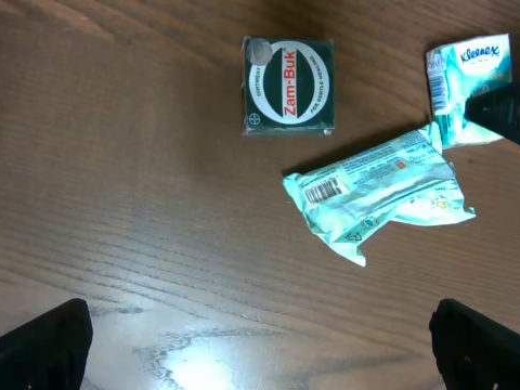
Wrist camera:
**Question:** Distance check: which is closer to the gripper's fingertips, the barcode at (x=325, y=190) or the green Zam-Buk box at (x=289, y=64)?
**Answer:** the barcode

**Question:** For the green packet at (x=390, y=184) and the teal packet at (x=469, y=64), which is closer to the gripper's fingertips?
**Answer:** the green packet

